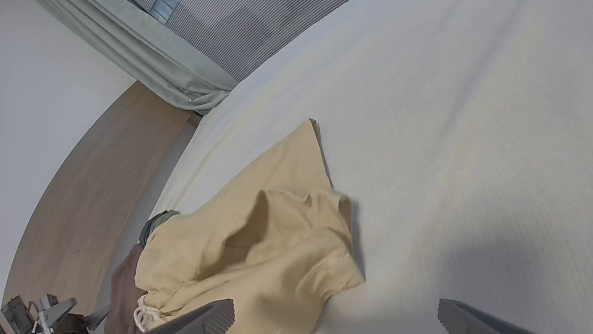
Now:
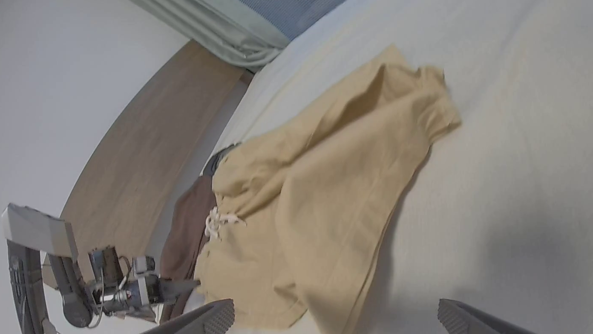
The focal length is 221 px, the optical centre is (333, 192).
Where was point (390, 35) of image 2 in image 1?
[313, 102]
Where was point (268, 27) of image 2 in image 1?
[214, 68]
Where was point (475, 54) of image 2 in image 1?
[398, 154]
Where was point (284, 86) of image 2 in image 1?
[216, 146]
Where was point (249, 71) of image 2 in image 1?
[196, 114]
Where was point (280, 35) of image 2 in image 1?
[227, 77]
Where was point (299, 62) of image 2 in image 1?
[235, 115]
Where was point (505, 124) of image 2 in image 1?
[420, 301]
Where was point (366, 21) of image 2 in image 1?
[298, 75]
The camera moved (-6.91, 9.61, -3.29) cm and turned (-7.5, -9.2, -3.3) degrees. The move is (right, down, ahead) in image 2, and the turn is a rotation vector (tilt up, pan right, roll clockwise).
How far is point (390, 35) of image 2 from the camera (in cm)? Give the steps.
Same point in image 1: (313, 102)
Lens distortion: too large to triangulate
Depth ~ 31.9 cm
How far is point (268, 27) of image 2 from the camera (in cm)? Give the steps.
Same point in image 1: (214, 68)
Lens distortion: too large to triangulate
Depth ~ 102.7 cm
